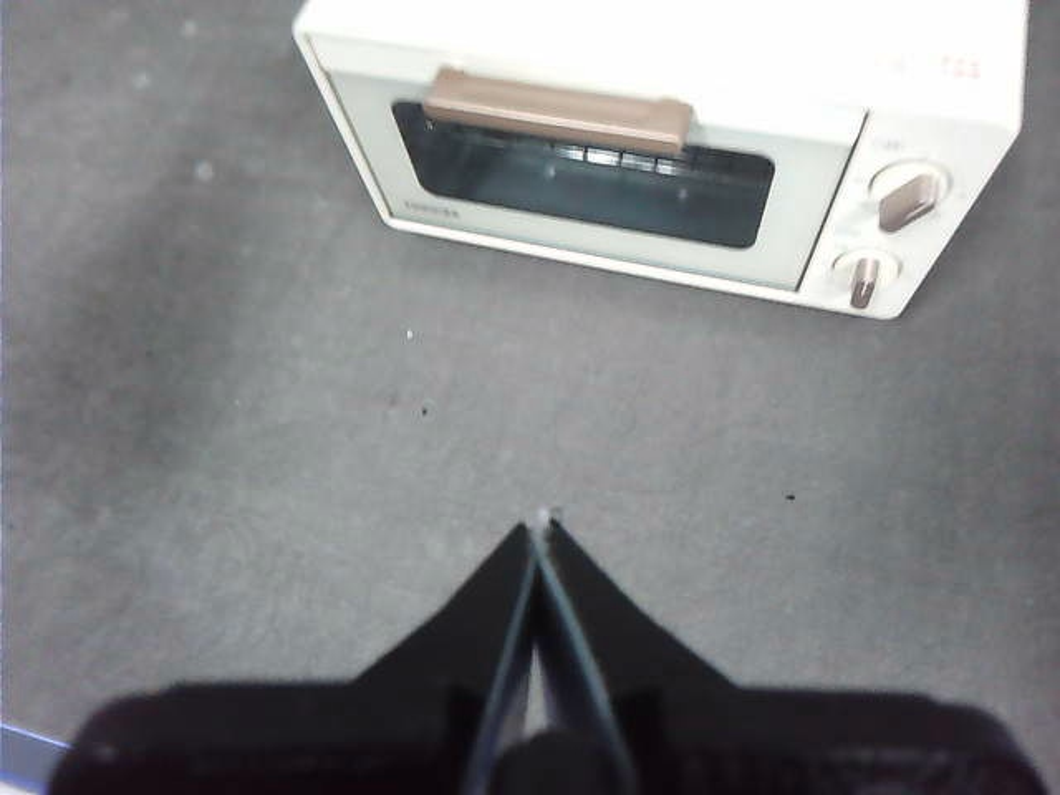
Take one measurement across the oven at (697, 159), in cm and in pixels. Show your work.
Real span ≈ 36.0 cm
Endpoints: (355, 159), (999, 159)
Span in the image = 999 - 355 = 644 px
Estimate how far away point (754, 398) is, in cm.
50.3
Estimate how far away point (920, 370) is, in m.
0.50
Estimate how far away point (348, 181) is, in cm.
59.9
